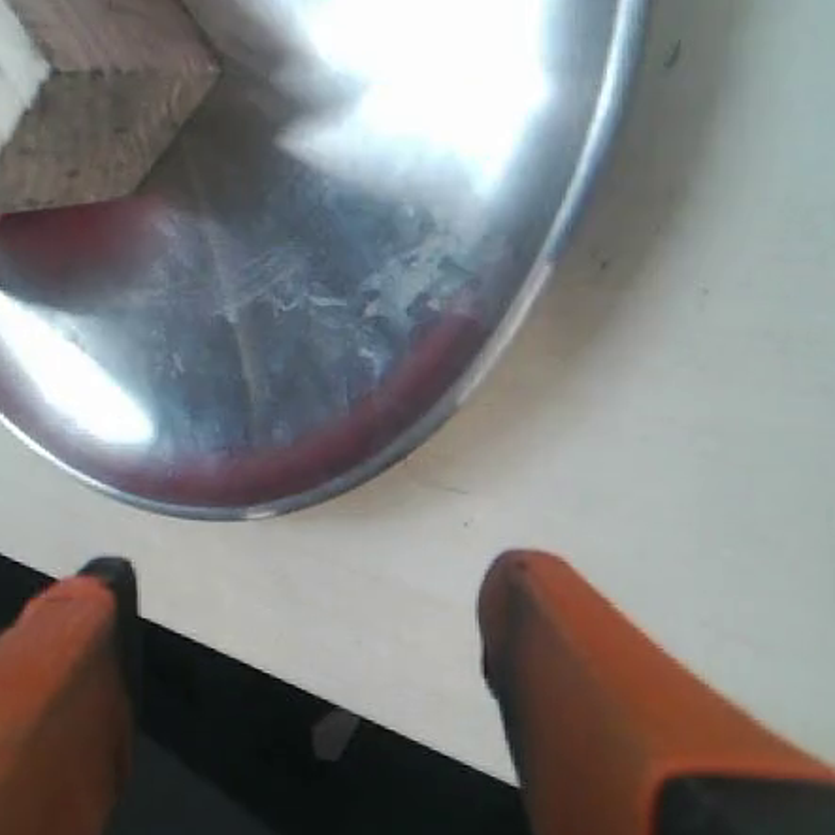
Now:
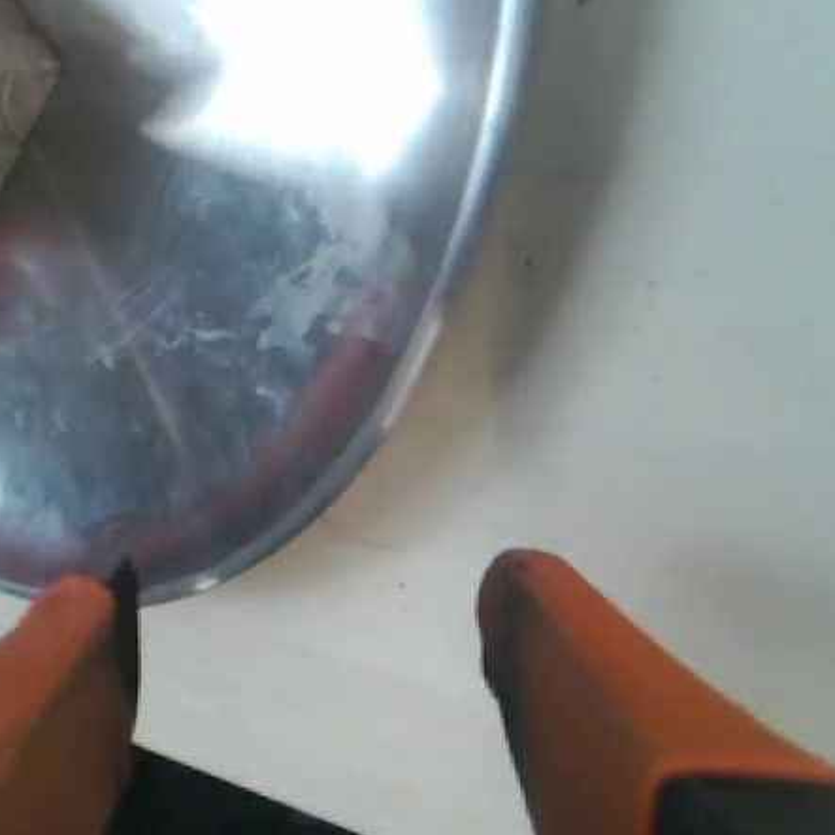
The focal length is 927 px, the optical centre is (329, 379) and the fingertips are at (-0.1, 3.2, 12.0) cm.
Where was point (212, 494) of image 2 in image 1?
[311, 433]
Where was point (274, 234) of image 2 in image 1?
[390, 223]
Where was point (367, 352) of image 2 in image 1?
[463, 326]
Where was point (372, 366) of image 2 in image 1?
[466, 338]
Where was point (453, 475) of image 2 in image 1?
[522, 435]
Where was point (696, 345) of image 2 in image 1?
[734, 344]
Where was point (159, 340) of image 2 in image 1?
[277, 302]
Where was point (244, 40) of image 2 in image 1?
[381, 67]
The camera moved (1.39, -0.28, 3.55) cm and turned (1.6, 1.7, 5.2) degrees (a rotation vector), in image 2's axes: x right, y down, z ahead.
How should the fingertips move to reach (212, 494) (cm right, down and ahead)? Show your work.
Same point in image 1: (311, 433)
Lens distortion: small
Without the rotation = (311, 433) rotated by (-1.6, -1.7, -5.2) degrees = (290, 462)
Shift in x = 290 - 212 = 78 px
Pixels from centre = 290 - 329 = -39 px
Depth = (focal length * move right - pixels from centre * move ahead) / shift = (927 * 1.39 - (-39) * 3.55) / 78 = (1288.53 - (-138.45)) / 78 = 1426.98 / 78 = 18.3 cm
Right of the camera = (x - centre x) * depth / focal length = (212 - 329) * 18.3 / 927 = -2.3 cm
Down from the camera = (y - centre y) * depth / focal length = (494 - 379) * 18.3 / 927 = 2.3 cm
Offset = (right, down, depth) - fingertips = (-2.3, 2.3, 18.3) - (-0.1, 3.2, 12.0) = (-2.2, -0.9, 6.3) cm
Between the fingers? no
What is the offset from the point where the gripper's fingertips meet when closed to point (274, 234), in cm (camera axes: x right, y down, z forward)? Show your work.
Same point in image 1: (390, 223)
Lens distortion: small
Without the rotation = (390, 223) rotated by (-1.6, -1.7, -5.2) degrees = (349, 246)
Shift in x = 349 - 274 = 75 px
Pixels from centre = 349 - 329 = 20 px
Depth = (focal length * move right - pixels from centre * move ahead) / shift = (927 * 1.39 - 20 * 3.55) / 75 = (1288.53 - 71) / 75 = 1217.53 / 75 = 16.2 cm
Right of the camera = (x - centre x) * depth / focal length = (274 - 329) * 16.2 / 927 = -1.0 cm
Down from the camera = (y - centre y) * depth / focal length = (234 - 379) * 16.2 / 927 = -2.5 cm
Offset = (right, down, depth) - fingertips = (-1.0, -2.5, 16.2) - (-0.1, 3.2, 12.0) = (-0.9, -5.7, 4.2) cm
Between the fingers? no
